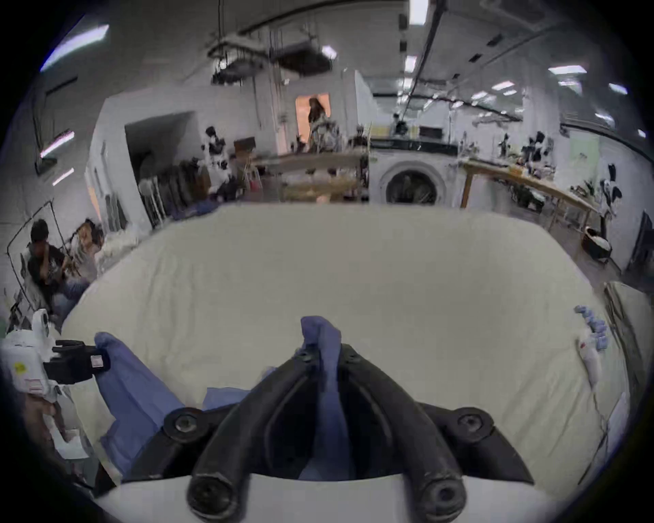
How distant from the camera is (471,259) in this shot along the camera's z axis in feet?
1.380

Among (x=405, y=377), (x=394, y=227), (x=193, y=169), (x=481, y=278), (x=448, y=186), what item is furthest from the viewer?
(x=193, y=169)

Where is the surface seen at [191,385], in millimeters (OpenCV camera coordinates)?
(-230, 211, 231)

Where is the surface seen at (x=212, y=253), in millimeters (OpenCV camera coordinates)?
(-395, -27, 593)

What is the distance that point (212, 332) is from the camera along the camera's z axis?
32.7 centimetres

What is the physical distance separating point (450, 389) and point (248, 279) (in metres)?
0.476

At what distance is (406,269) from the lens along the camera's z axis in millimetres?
429

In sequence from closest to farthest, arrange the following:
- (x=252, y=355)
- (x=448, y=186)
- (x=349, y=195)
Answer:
(x=252, y=355)
(x=448, y=186)
(x=349, y=195)

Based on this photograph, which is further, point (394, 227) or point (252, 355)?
point (394, 227)

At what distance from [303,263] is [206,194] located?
487.3cm

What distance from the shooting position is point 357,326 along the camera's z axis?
320 mm

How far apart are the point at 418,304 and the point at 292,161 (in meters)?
1.387

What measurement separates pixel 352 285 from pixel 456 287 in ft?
0.759

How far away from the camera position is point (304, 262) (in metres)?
0.499

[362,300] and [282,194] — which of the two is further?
[282,194]

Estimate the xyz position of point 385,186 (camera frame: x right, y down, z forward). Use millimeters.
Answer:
(383, -497, 1173)

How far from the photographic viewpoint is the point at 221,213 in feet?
3.346

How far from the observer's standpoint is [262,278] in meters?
0.459

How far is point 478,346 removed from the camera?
0.779 feet

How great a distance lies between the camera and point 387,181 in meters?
1.150

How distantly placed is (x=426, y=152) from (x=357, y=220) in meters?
0.754

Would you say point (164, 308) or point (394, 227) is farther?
point (394, 227)

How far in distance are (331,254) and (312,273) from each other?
93 millimetres
